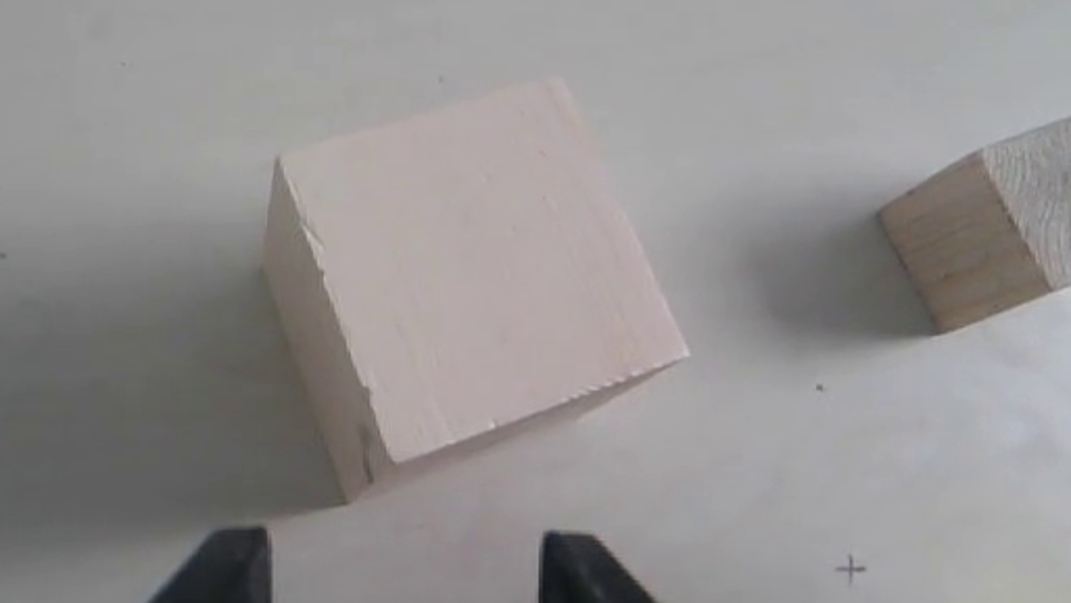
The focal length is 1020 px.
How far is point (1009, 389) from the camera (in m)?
0.35
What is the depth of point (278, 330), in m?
0.31
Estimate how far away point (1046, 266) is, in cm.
31.0
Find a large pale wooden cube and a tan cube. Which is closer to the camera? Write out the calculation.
Large pale wooden cube: at (466, 286), depth ≈ 24.3 cm
Tan cube: at (992, 228), depth ≈ 32.1 cm
Depths: 24.3 < 32.1
Closer: large pale wooden cube
